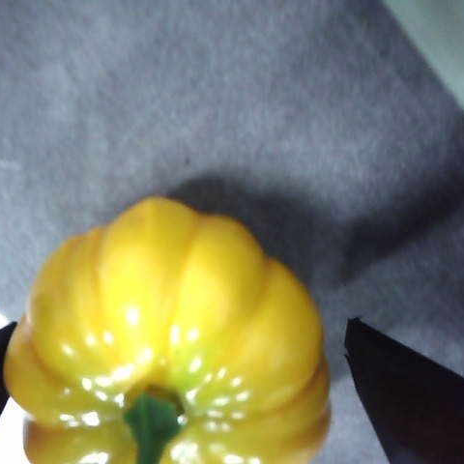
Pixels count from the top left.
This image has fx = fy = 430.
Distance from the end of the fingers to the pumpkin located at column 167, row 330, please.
I'd put it at 1.5 inches.
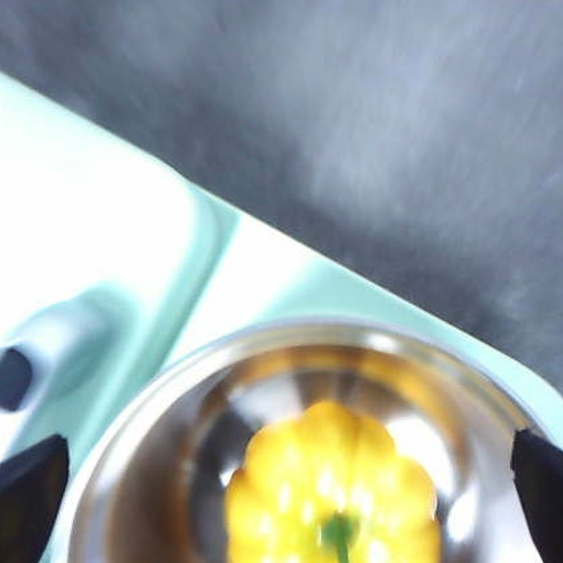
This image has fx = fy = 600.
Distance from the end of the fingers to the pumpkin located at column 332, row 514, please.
I'd put it at 3.5 inches.
